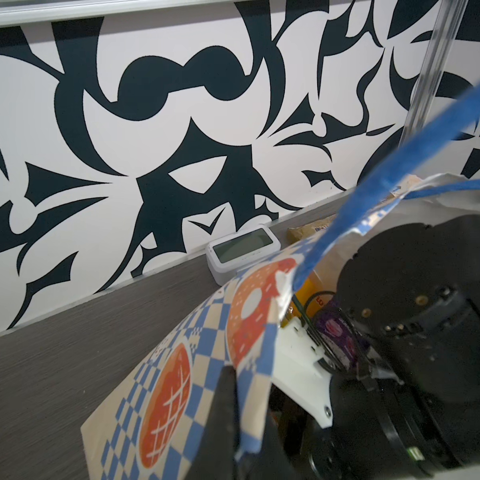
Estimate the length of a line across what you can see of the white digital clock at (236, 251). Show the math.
True size ~ 14.4 cm
Edges: (209, 268), (270, 230)
Size in the image = sqrt((270 - 209)**2 + (268 - 230)**2) = 72 px
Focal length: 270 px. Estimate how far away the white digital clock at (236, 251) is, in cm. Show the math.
Distance from the camera = focal length * true size / size in the image = 270 * 14.4 / 72 = 54.0 cm
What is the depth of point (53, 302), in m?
0.511
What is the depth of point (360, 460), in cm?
14.9
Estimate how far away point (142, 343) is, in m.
0.427
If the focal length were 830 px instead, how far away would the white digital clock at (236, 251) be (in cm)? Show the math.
Distance from the camera = focal length * true size / size in the image = 830 * 14.4 / 72 = 166.0 cm
